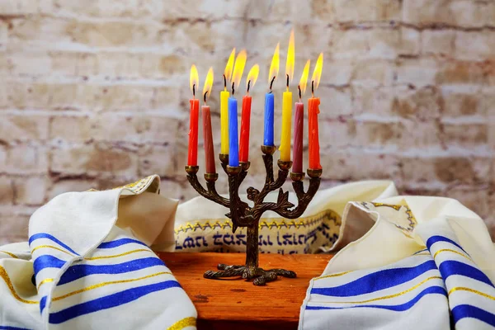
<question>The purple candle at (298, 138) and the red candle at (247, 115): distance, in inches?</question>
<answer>approx 2.7 inches</answer>
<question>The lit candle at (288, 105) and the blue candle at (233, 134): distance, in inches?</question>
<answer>approx 2.9 inches</answer>
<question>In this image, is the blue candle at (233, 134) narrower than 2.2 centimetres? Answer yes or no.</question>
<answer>Yes.</answer>
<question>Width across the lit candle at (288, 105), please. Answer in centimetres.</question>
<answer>My estimate is 1.0 centimetres.</answer>
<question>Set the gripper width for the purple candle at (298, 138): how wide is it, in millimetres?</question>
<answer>About 10 millimetres across.</answer>
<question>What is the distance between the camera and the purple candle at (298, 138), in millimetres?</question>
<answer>The camera is 1033 millimetres from the purple candle at (298, 138).</answer>
